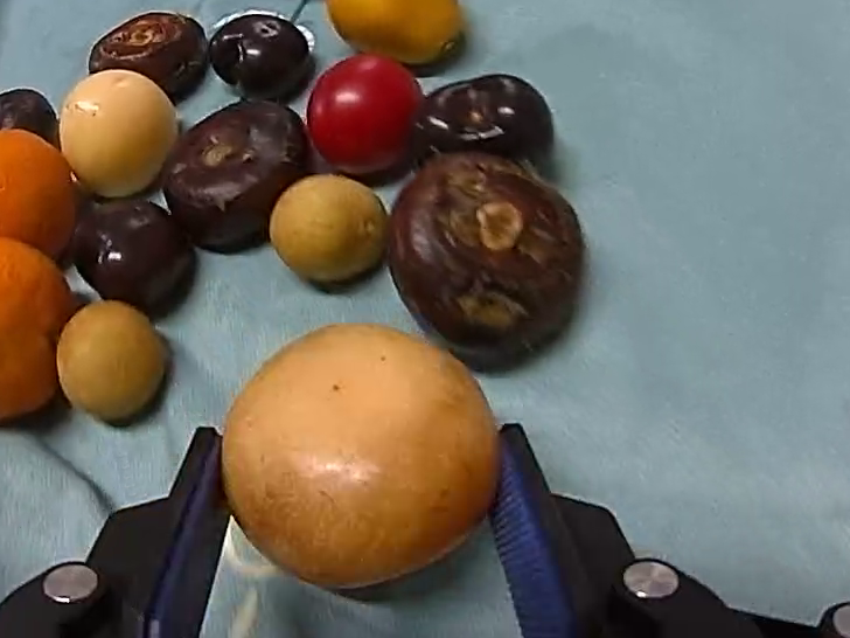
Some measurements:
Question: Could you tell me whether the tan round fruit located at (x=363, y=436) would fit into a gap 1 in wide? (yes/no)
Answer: no

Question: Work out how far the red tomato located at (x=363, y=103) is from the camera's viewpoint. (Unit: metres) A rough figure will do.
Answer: It's 0.18 m away.

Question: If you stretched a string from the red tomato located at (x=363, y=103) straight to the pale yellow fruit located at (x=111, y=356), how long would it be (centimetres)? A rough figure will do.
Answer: Around 9 cm, point to point.

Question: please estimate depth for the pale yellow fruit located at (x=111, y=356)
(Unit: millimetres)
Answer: The pale yellow fruit located at (x=111, y=356) sits about 154 mm away.

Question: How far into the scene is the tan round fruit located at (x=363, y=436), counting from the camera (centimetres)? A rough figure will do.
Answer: 10 cm.

